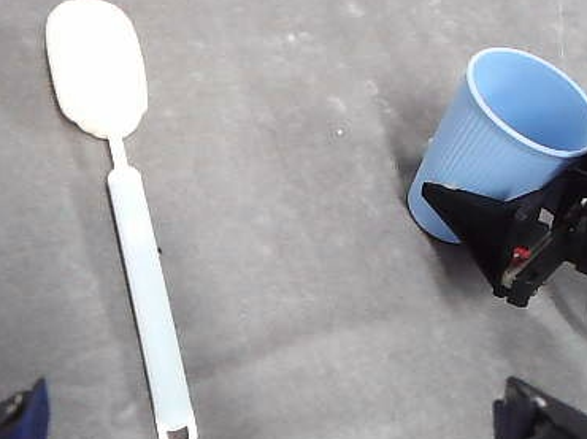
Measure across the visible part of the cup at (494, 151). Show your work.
Physical size ≈ 7.2 cm
Edge pixels: (439, 124), (551, 180)
Apparent size = √((551 - 439)² + (180 - 124)²) = 125 px
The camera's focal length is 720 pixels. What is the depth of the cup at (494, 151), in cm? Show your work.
Distance = focal length × physical size / apparent size = 720 × 7.2 / 125 = 41.5 cm
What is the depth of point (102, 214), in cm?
42.2
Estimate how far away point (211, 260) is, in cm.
42.6
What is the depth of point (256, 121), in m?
0.50
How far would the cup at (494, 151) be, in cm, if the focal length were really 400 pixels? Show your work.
Distance = focal length × physical size / apparent size = 400 × 7.2 / 125 = 23.0 cm
